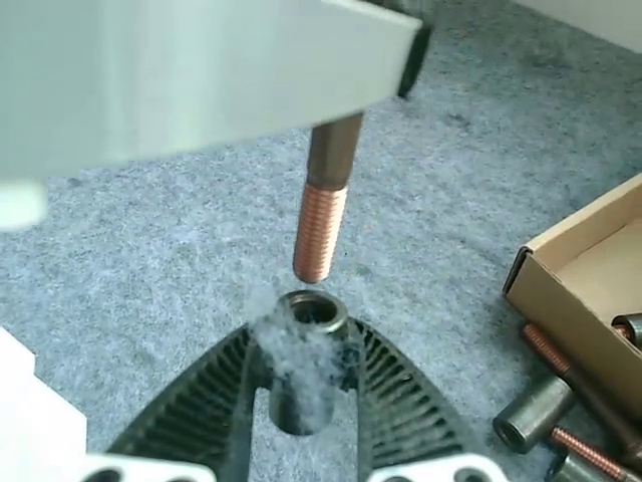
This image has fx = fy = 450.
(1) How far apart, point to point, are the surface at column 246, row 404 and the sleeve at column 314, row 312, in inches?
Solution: 1.2 in.
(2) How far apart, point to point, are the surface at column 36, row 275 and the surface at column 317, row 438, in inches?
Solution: 7.2 in.
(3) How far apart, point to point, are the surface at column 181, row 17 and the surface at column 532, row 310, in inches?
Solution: 8.8 in.
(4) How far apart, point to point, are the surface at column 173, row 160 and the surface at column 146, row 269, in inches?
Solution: 3.8 in.
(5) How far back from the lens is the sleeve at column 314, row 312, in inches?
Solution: 4.6 in.
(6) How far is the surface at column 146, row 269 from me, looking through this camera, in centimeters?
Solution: 25.7 cm.
